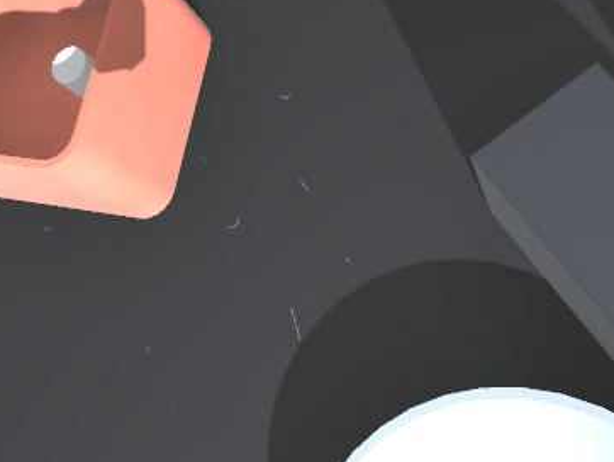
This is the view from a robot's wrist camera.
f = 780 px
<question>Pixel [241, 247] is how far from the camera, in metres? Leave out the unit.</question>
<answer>0.284</answer>
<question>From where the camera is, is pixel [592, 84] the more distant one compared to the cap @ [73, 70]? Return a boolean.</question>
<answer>false</answer>
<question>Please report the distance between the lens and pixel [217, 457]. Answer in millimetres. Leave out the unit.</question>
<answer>268</answer>
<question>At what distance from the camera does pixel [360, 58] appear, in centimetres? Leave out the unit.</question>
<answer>28.7</answer>
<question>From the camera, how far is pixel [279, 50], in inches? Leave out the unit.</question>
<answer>11.8</answer>
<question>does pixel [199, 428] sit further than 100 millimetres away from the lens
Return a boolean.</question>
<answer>true</answer>
